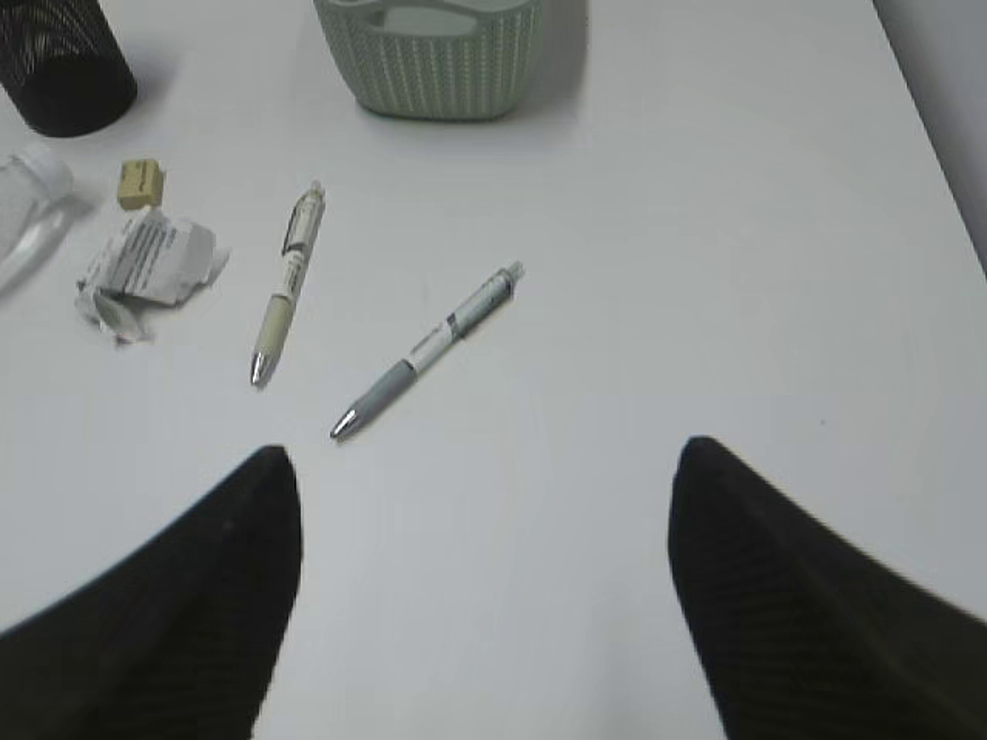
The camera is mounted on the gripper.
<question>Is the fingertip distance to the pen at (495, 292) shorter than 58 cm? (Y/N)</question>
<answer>Y</answer>
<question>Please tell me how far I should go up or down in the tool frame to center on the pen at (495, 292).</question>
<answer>down 7.6 cm</answer>
